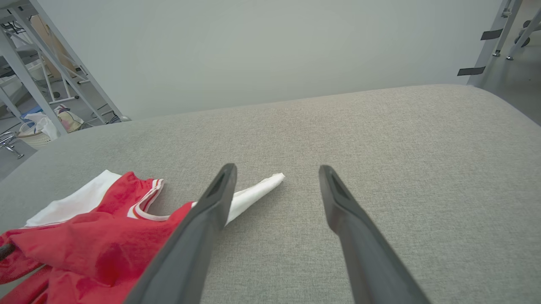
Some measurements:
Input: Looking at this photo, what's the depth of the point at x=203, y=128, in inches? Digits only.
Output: 15.9
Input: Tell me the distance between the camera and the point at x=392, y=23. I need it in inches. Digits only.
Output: 19.3
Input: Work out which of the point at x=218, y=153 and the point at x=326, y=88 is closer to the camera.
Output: point at x=218, y=153
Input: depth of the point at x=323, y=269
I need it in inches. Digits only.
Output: 7.6
